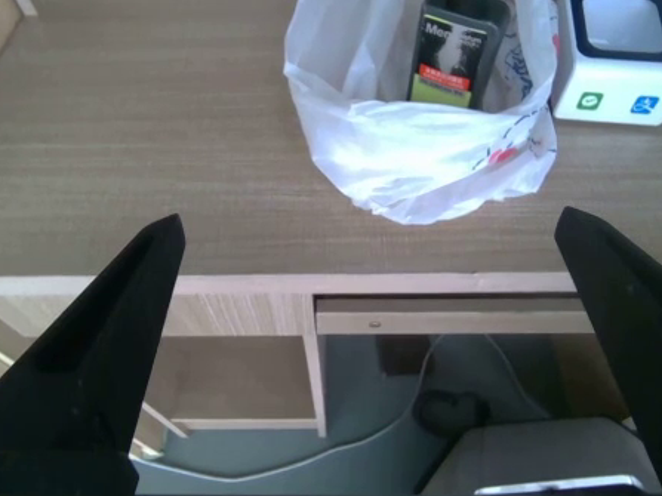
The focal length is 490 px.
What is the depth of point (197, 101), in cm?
43.4
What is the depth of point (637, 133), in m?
0.420
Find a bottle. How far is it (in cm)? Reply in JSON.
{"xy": [465, 17], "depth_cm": 33.9}
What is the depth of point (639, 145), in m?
0.413
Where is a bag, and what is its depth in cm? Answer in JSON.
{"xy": [422, 159], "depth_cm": 31.8}
